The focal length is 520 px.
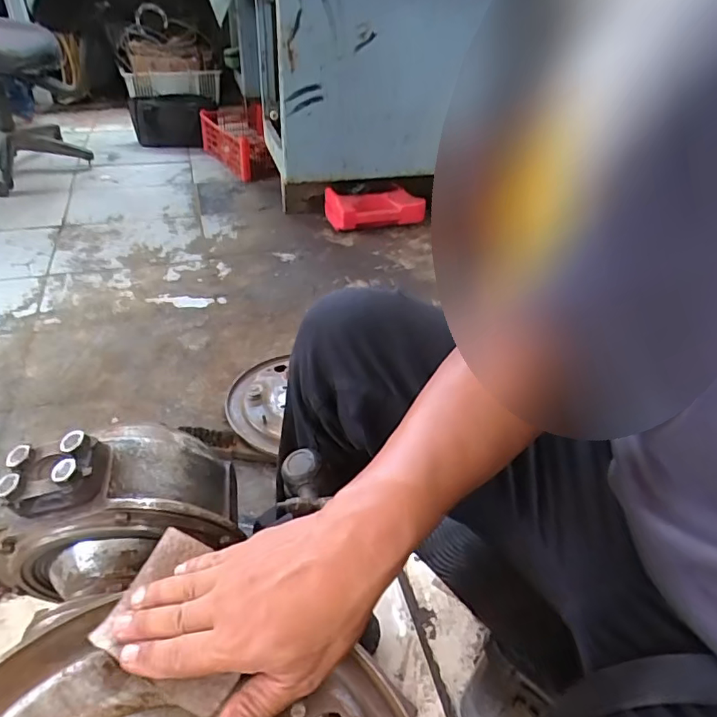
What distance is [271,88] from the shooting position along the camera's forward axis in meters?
1.555

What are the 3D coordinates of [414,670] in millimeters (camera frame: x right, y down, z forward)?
(71, 398, 657)

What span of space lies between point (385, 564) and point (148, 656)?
0.155 meters

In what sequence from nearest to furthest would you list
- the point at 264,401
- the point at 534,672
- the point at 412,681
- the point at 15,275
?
the point at 534,672 → the point at 412,681 → the point at 264,401 → the point at 15,275

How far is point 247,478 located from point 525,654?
0.505 metres

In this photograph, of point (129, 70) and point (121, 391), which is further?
point (129, 70)

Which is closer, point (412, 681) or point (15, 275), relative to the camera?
point (412, 681)

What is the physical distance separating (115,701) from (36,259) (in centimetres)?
134.0

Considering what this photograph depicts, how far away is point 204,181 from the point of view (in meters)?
1.848

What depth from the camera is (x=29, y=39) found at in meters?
1.692

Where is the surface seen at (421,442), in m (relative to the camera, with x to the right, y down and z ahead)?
(0.038, 0.051, 0.311)

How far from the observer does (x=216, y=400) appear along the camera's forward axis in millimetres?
997

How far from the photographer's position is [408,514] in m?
0.288

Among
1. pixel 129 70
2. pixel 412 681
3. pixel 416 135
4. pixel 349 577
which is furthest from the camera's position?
pixel 129 70

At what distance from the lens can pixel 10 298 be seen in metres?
1.220

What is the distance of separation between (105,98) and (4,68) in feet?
2.836

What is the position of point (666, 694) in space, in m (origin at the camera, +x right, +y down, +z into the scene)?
(0.169, 0.185, 0.284)

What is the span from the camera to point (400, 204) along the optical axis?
1.511 metres

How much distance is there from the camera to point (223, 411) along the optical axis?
0.954m

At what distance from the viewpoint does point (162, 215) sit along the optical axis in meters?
1.589

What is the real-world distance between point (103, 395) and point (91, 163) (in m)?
1.217

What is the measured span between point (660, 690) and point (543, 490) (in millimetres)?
140

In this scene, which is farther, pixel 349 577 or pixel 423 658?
pixel 423 658
